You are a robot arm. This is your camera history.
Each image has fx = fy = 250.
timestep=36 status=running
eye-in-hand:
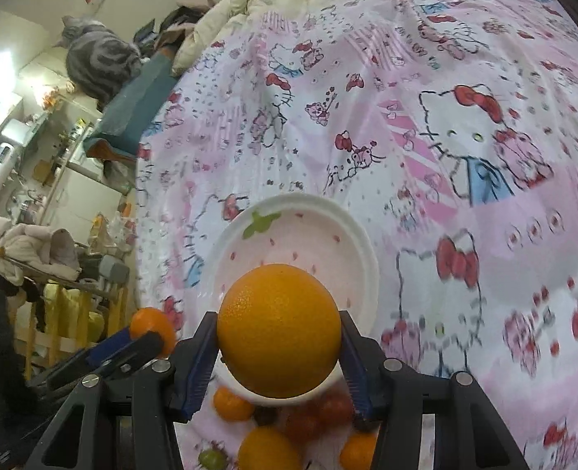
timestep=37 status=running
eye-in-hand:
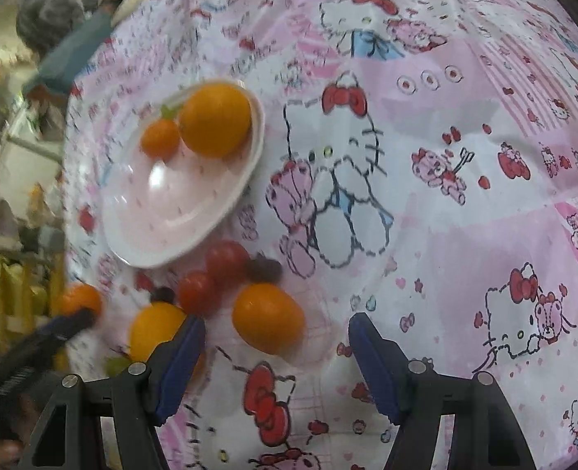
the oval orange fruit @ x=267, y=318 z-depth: 12.8 cm
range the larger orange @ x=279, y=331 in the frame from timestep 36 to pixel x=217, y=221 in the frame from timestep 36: 26.1 cm
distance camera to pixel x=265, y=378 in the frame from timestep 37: 14.1 cm
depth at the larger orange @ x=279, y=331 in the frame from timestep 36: 9.0 cm
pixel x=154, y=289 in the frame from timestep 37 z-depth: 20.2 cm
